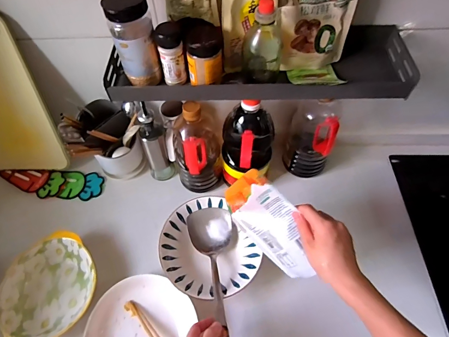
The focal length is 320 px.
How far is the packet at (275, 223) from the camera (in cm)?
53.2
